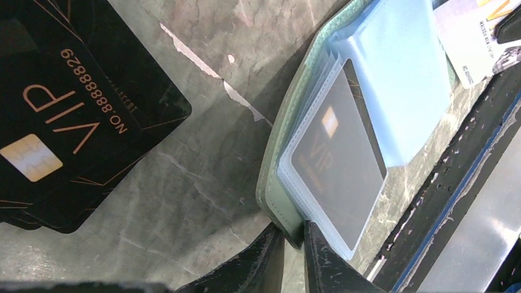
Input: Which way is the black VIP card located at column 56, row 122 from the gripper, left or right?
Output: left
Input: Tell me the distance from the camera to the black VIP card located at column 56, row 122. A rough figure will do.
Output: approximately 86mm
